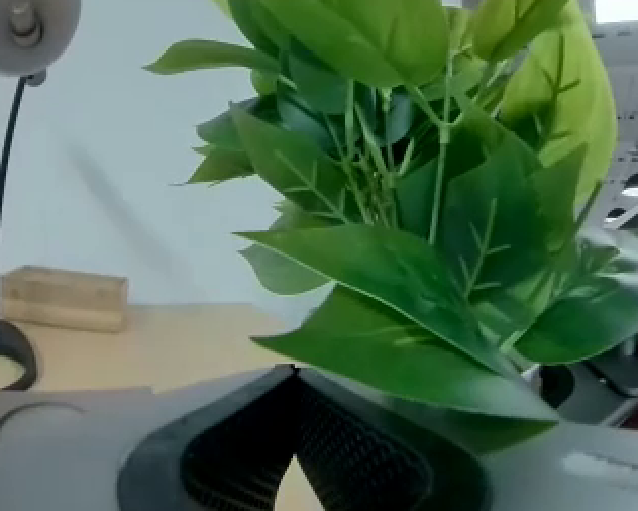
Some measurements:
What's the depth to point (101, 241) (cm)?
It's roughly 54cm from the lens.
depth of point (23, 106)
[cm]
38cm or so.
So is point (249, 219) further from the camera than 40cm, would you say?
yes
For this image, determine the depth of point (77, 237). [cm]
It's roughly 50cm from the lens.
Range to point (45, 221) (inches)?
Looks like 18in.
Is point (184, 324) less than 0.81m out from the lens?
yes
